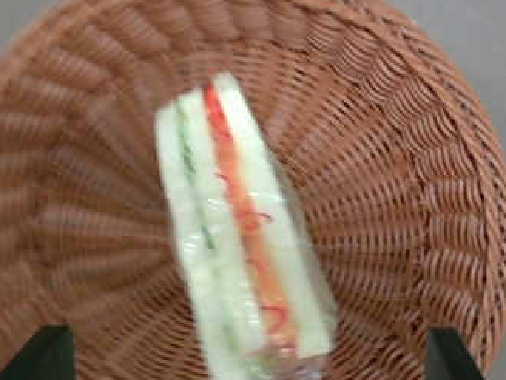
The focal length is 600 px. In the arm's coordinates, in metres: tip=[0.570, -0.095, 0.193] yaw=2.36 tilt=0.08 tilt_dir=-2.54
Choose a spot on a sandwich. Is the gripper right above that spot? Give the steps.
Sandwich: pixel (241, 232)
Spot straight below the gripper: (265, 254)
Offset right in the image ~ -0.011 m
Offset up in the image ~ 0.008 m
Image right, in the arm's axes = (cos(yaw), sin(yaw)) = (cos(2.36), sin(2.36)) = (-0.710, 0.704)
Image up, in the arm's axes = (-sin(yaw), cos(yaw)) = (-0.704, -0.710)
Move = offset right * image right + offset up * image up = -0.011 * (-0.710, 0.704) + 0.008 * (-0.704, -0.710) = (0.002, -0.013) m
Goal = tip + move = (0.570, -0.095) + (0.002, -0.013) = (0.572, -0.108) m
Distance to move = sqrt(0.002**2 + (-0.013)**2) = 0.013 m
Lined up (within 0.02 m)? 0.013 < 0.02, so yes
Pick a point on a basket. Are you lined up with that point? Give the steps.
Basket: pixel (3, 108)
Spot straight below the gripper: (265, 254)
Offset right in the image ~ -0.130 m
Offset up in the image ~ 0.060 m
Image right, in the arm's axes = (cos(yaw), sin(yaw)) = (cos(2.36), sin(2.36)) = (-0.710, 0.704)
Image up, in the arm's axes = (-sin(yaw), cos(yaw)) = (-0.704, -0.710)
Move = offset right * image right + offset up * image up = -0.130 * (-0.710, 0.704) + 0.060 * (-0.704, -0.710) = (0.050, -0.134) m
Goal = tip + move = (0.570, -0.095) + (0.050, -0.134) = (0.620, -0.229) m
Distance to move = sqrt(0.050**2 + (-0.134)**2) = 0.143 m
Lined up (within 0.02 m)? 0.143 >= 0.02, so no
